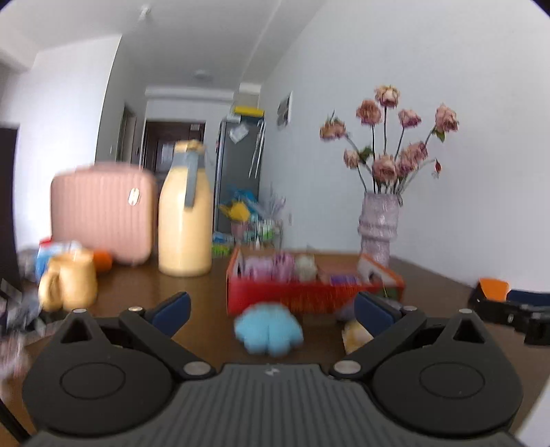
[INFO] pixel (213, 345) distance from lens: 324 mm
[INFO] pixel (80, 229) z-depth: 511 mm
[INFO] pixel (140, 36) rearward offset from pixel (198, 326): 1672 mm
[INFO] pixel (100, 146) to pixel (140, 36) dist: 1389 mm
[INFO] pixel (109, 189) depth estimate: 523 mm
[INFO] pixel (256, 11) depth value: 1763 mm
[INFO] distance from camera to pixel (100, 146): 2273 mm
